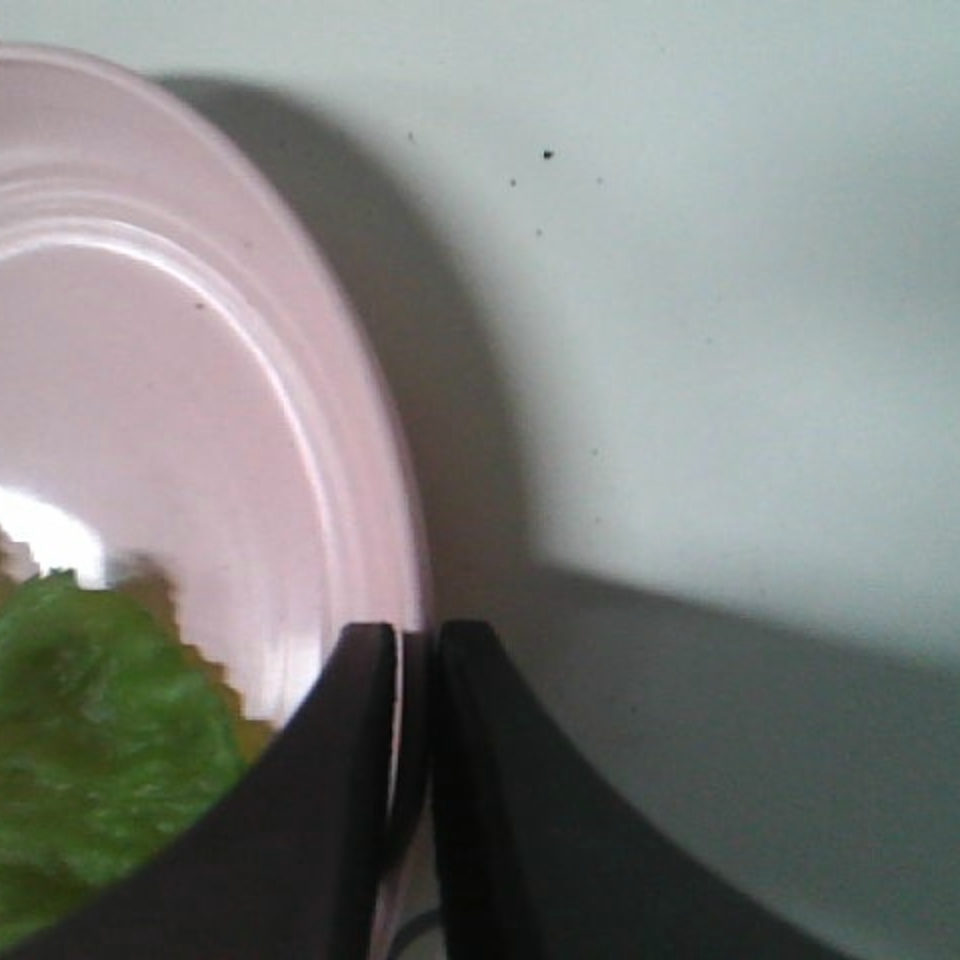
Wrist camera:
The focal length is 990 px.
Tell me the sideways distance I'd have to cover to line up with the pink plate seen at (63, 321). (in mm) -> left by 65
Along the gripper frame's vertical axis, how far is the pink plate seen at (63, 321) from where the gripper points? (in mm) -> up by 28
